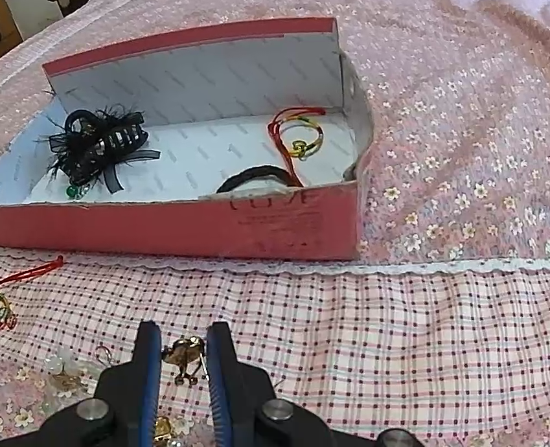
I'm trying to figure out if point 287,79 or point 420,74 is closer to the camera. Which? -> Point 287,79 is in front.
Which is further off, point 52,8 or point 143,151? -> Point 52,8 sits farther back.
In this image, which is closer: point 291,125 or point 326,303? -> Point 326,303 is in front.
